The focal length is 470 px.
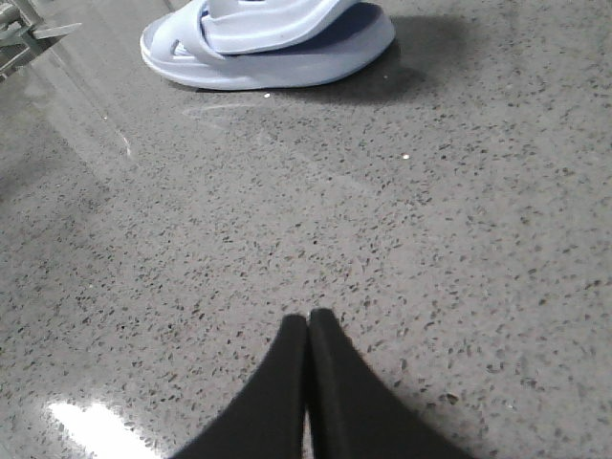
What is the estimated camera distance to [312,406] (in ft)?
0.31

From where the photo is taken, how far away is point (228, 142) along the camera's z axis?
12.44 inches

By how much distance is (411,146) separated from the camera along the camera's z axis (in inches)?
9.31

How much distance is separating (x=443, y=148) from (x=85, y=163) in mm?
294

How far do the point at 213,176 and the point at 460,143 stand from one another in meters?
0.15

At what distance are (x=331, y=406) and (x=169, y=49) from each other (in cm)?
37.2

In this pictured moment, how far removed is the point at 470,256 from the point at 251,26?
205mm

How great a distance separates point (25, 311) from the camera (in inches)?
10.60

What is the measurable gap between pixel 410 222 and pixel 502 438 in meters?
0.09

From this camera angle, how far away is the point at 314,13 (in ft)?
0.85

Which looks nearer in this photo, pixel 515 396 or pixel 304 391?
pixel 304 391

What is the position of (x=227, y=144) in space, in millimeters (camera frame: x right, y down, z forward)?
(-56, -50, 314)

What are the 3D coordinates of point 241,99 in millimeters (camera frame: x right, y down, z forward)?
(-52, -91, 355)

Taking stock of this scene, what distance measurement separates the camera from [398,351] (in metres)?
0.16

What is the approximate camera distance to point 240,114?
1.112ft

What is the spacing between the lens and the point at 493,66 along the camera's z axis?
25.7 cm

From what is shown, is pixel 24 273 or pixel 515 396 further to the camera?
pixel 24 273

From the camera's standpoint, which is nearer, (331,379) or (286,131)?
(331,379)

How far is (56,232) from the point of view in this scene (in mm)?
322

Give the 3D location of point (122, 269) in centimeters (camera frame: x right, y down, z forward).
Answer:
(-10.3, 2.7, 26.0)

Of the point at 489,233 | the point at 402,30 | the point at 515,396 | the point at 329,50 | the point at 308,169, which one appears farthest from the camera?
the point at 402,30

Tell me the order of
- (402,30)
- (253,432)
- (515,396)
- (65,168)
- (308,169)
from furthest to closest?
(65,168)
(402,30)
(308,169)
(515,396)
(253,432)

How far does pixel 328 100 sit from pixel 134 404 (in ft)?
0.67
